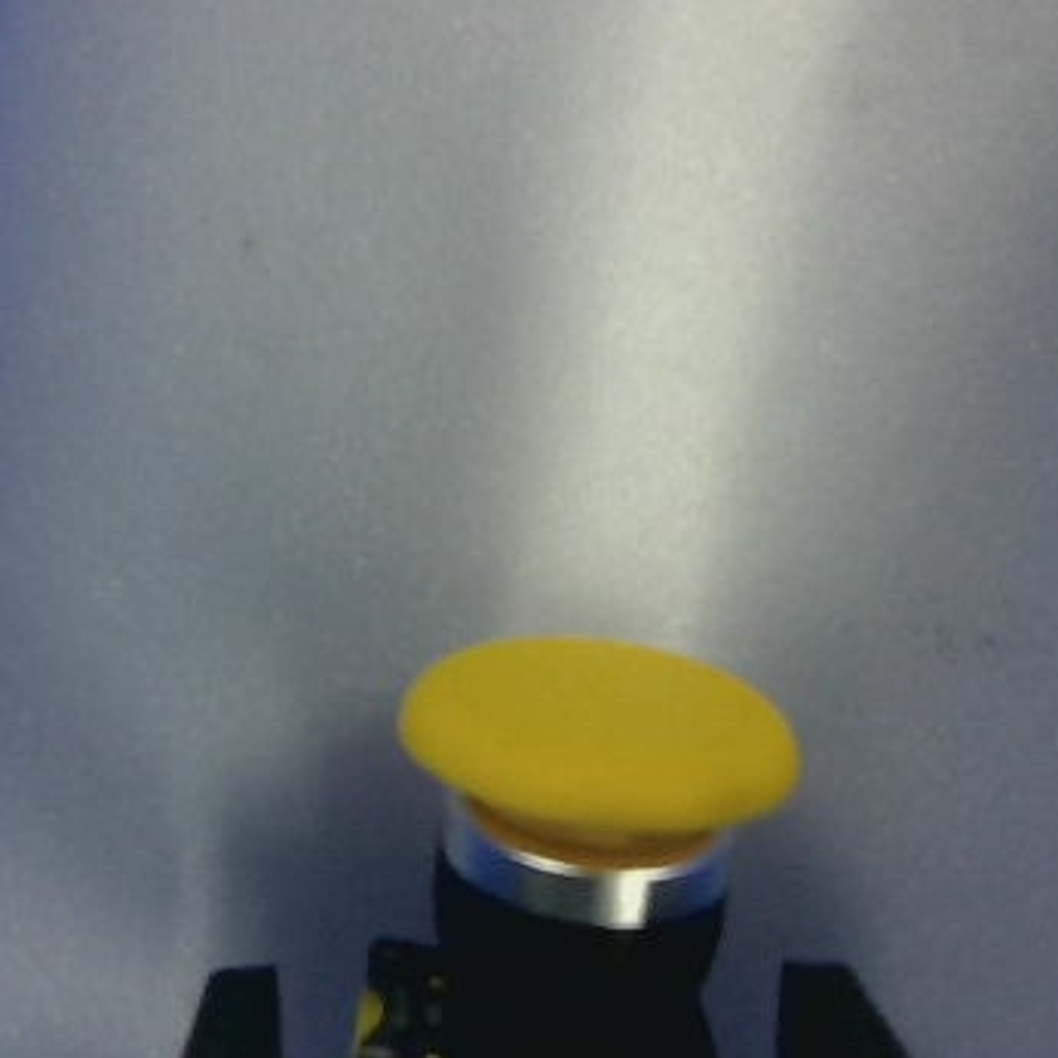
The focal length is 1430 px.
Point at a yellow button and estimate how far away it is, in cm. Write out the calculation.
Pixel: (596, 743)
Edge pixels: (403, 743), (795, 743)
Size in pixels = 795 − 403 = 392 px
True size ≈ 4.5 cm
Depth = focal length × true size ÷ size in pixels = 1430 × 4.5 ÷ 392 = 16.4 cm
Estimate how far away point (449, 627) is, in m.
0.167
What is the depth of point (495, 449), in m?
0.165
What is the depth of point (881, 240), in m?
0.160
